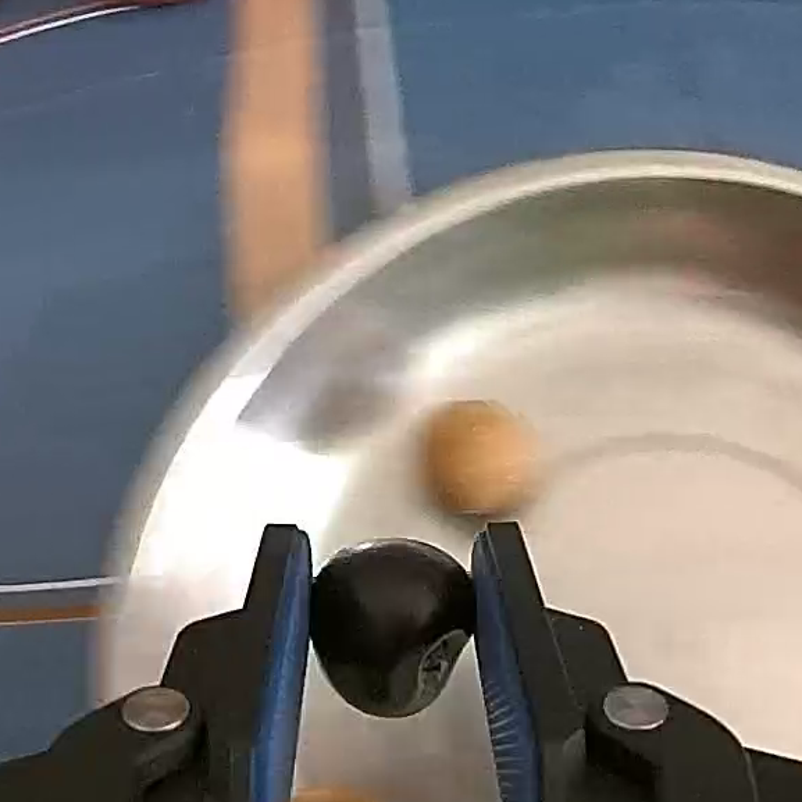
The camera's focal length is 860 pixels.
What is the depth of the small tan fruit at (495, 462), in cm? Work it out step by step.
Real span ≈ 2.7 cm
Opposite edges: (417, 462), (538, 462)
Span in pixels = 538 - 417 = 121 px
Distance from the camera = focal length · real span / span in pixels = 860 · 2.7 / 121 = 19.2 cm
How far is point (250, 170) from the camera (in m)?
0.246
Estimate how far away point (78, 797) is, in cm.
6.1
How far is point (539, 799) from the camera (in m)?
0.067
